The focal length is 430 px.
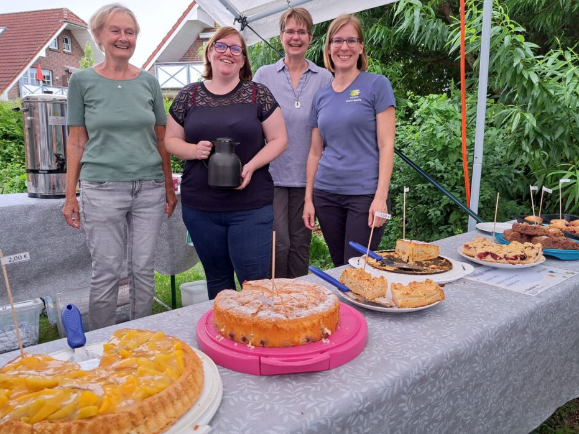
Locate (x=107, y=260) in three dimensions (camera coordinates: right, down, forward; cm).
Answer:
(-91, 21, 216)

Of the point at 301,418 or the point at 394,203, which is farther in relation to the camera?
the point at 394,203

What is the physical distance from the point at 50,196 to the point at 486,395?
2631 millimetres

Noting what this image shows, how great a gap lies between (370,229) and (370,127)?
50 centimetres

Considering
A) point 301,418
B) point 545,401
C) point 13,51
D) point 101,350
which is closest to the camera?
point 301,418

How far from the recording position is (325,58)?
7.85 feet

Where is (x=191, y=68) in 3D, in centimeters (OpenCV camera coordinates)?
(-333, -508, 1475)

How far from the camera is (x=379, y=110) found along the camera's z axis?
2.09m

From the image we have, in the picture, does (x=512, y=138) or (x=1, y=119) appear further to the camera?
(x=1, y=119)

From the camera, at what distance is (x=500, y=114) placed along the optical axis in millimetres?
3735

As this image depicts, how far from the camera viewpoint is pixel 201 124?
1.95 m

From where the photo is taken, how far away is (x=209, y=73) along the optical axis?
2.22 metres

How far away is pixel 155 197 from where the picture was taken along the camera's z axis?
2.25 metres

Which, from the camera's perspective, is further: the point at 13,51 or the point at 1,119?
the point at 13,51

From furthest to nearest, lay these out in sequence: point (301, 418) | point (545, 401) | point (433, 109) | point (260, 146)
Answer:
point (433, 109)
point (260, 146)
point (545, 401)
point (301, 418)

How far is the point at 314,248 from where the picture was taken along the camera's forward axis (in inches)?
219

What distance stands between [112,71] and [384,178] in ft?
4.71

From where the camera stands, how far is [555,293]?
1.45 meters

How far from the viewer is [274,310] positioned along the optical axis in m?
1.03

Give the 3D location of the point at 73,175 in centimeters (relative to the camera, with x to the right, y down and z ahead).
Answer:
(-110, -21, 220)

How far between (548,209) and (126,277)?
3.63 metres

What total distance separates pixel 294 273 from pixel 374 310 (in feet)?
5.09

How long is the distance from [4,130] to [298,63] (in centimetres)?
669
